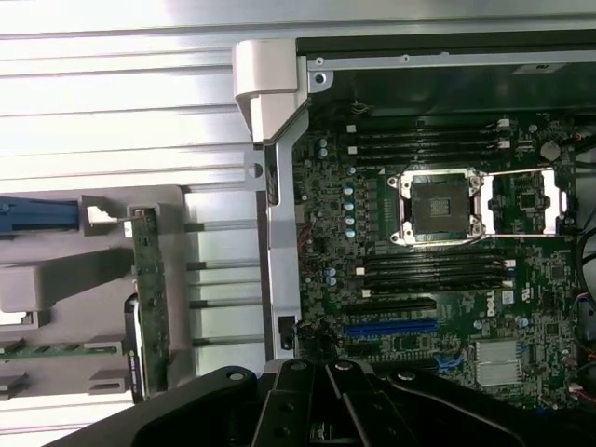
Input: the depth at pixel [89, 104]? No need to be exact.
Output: Roughly 37 centimeters
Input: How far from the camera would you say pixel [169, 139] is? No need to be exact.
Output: Roughly 37 centimeters
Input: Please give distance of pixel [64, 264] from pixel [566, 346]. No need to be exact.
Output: Roughly 47 centimeters
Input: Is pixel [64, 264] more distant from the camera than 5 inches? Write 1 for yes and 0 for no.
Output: 1
